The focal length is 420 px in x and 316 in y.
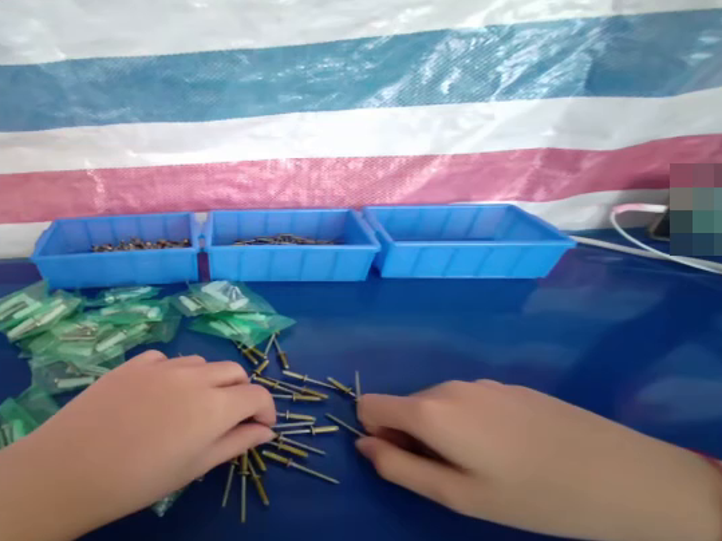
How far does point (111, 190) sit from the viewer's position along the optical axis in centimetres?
38.6

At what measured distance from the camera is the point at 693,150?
557 millimetres

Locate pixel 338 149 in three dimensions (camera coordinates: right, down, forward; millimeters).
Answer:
(-23, -160, 439)

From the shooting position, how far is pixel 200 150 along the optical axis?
0.401 meters

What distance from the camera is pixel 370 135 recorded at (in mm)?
438

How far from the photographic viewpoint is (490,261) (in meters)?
0.431

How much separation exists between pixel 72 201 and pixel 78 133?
0.097 m

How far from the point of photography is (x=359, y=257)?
1.264 feet

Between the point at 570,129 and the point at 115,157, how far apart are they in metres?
0.430

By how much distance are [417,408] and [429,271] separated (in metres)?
0.217

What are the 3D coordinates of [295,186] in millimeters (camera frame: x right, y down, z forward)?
(-67, -118, 453)

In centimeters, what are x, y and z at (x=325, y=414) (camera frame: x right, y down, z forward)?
(-2.2, 11.3, 26.6)

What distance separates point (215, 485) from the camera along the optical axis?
0.208 m

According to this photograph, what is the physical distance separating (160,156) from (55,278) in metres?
0.198

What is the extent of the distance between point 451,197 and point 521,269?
4.84 inches

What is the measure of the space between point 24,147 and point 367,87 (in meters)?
0.336

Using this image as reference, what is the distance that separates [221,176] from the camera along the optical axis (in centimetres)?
42.1

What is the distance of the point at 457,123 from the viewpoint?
1.461ft
